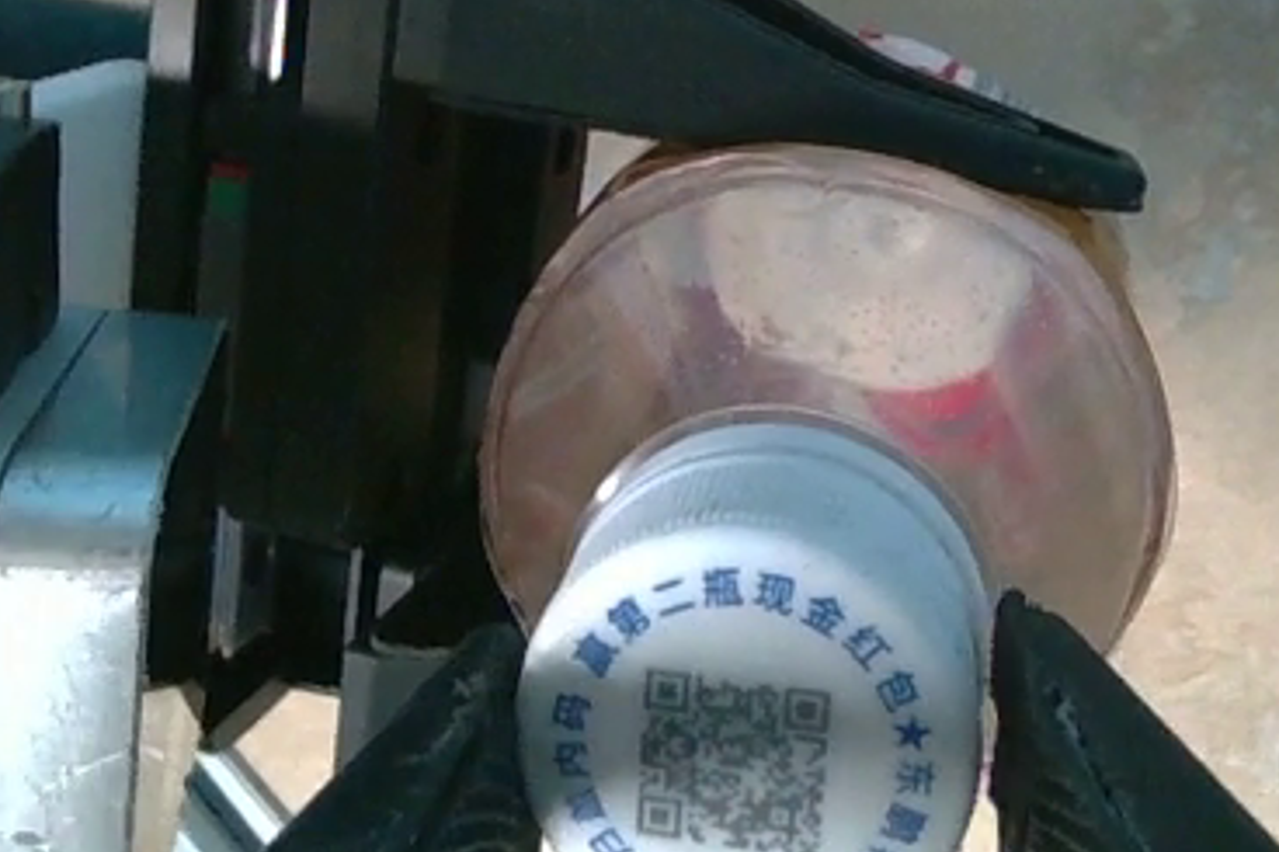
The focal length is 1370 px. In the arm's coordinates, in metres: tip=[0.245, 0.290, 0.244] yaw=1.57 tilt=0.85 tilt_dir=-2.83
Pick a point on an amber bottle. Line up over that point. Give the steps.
Amber bottle: pixel (818, 373)
Going straight down, the gripper lands at: (768, 689)
Offset right in the image: about -0.002 m
Offset up in the image: about 0.026 m
Image right, in the arm's axes = (cos(yaw), sin(yaw)) = (cos(1.57), sin(1.57)) = (0.001, 1.000)
Image up, in the arm's axes = (-sin(yaw), cos(yaw)) = (-1.000, 0.001)
Move = offset right * image right + offset up * image up = -0.002 * (0.001, 1.000) + 0.026 * (-1.000, 0.001) = (-0.026, -0.002) m
Goal = tip + move = (0.245, 0.290) + (-0.026, -0.002) = (0.219, 0.288) m
Length of the move = sqrt((-0.026)^2 + (-0.002)^2) = 0.026 m
Lined up before moving (within 0.02 m)? 0.026 >= 0.02, so no
